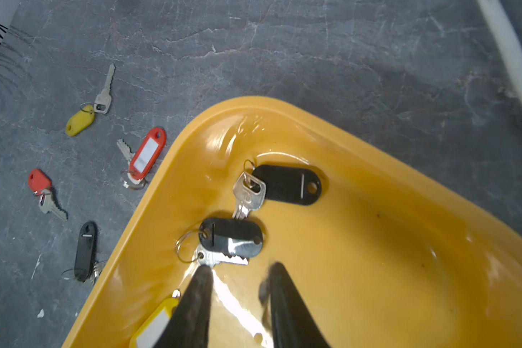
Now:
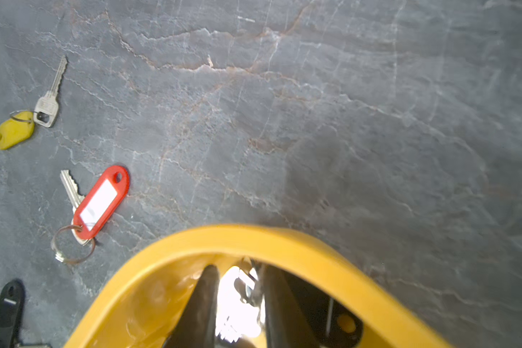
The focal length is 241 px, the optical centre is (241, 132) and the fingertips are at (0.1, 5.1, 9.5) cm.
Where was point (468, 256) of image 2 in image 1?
[375, 131]
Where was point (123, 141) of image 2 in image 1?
[159, 111]
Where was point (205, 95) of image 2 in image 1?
[212, 71]
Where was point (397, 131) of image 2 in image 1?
[330, 68]
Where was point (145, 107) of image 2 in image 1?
[173, 86]
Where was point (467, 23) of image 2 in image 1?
out of view
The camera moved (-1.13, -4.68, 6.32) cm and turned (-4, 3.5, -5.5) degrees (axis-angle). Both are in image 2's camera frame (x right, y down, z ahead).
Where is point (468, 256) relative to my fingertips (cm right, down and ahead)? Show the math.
In image 1: (375, 131)
Lens distortion: small
Corrected for the turn = (375, 131) rotated by (4, -3.5, 5.5) degrees = (357, 126)
Shift in y = 126 - 256 = -130 px
Pixels from centre = 126 - 132 = -6 px
Depth = (focal length · move down - pixels from centre · move ahead) / shift = (241 · (-4.68) - (-6) · 6.32) / (-130) = (-1127.88 - (-37.92)) / (-130) = -1089.96 / (-130) = 8.4 cm
Right of the camera ≈ 7.9 cm
Down from the camera ≈ 4.0 cm
Offset = (right, down, depth) - fingertips = (7.9, 4.0, 8.4) - (0.1, 5.1, 9.5) = (7.8, -1.1, -1.1) cm
Between the fingers? no
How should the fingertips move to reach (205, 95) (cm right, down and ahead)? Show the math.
In image 1: (212, 71)
Lens distortion: small
Corrected for the turn = (212, 71) rotated by (4, -3.5, 5.5) degrees = (203, 49)
Shift in y = 49 - 95 = -46 px
Pixels from centre = 49 - 132 = -83 px
Depth = (focal length · move down - pixels from centre · move ahead) / shift = (241 · (-4.68) - (-83) · 6.32) / (-46) = (-1127.88 - (-524.56)) / (-46) = -603.32 / (-46) = 13.1 cm
Right of the camera = (x - centre x) · depth / focal length = (205 - 241) · 13.1 / 241 = -2.0 cm
Down from the camera = (y - centre y) · depth / focal length = (95 - 132) · 13.1 / 241 = -2.0 cm
Offset = (right, down, depth) - fingertips = (-2.0, -2.0, 13.1) - (0.1, 5.1, 9.5) = (-2.1, -7.1, 3.6) cm
Between the fingers? no
